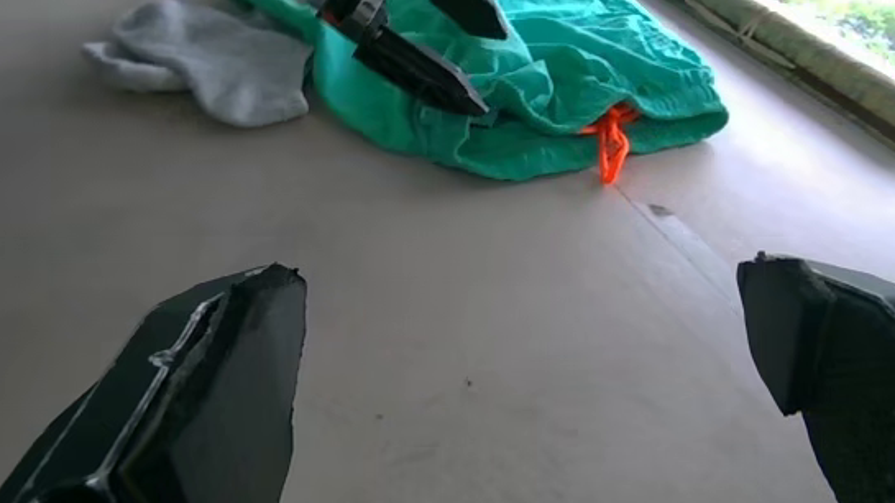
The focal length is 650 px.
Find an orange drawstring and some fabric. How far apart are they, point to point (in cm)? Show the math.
Orange drawstring: at (619, 115), depth: about 42.6 cm
Fabric: at (240, 66), depth: about 42.7 cm
Gap in the image plane: about 25.3 cm
Depth gap = 42.7 - 42.6 = 0.1 cm
Distance = sqrt(gap in the image plane^2 + depth gap^2) = sqrt(25.3^2 + 0.1^2) = 25.3 cm
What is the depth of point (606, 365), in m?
0.275
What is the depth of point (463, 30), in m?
0.436
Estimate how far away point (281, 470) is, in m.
0.085
